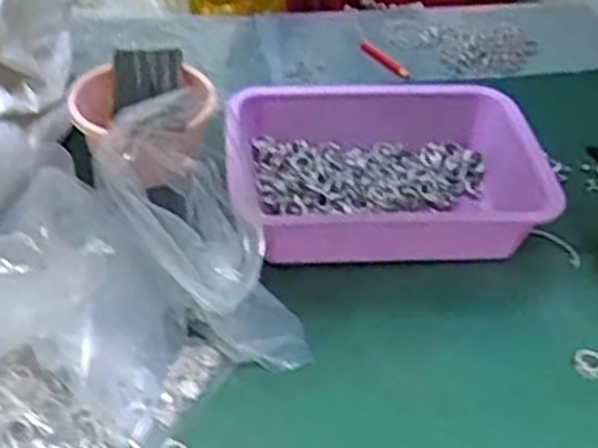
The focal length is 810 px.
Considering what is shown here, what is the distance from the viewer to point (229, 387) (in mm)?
665

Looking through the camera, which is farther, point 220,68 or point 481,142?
point 220,68

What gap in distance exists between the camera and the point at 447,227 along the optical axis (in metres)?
0.75

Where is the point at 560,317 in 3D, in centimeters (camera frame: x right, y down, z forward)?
(23.4, 8.3, 73.4)

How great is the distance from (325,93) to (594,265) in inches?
12.89

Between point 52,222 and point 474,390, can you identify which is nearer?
point 474,390

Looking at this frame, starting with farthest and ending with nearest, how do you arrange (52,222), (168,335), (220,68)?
(220,68) → (52,222) → (168,335)

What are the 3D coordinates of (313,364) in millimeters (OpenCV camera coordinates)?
(12, 120, 691)

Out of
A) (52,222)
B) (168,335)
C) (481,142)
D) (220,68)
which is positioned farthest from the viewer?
(220,68)

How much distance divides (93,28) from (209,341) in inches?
24.14

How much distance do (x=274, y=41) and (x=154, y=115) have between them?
51.7cm

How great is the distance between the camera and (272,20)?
3.695 feet

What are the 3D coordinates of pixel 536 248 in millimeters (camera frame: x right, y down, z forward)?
(234, 24, 808)

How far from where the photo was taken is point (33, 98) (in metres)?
0.83

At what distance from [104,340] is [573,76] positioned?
0.81 metres

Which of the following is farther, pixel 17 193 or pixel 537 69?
pixel 537 69

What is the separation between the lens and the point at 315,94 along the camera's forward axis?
856 millimetres

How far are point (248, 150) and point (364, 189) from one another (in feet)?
0.42

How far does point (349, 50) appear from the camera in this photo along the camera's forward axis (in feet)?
3.62

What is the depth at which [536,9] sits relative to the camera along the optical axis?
126.4cm

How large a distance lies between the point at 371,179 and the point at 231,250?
29.4 centimetres

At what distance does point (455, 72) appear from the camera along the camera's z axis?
3.652 ft

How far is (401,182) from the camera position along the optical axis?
866 mm
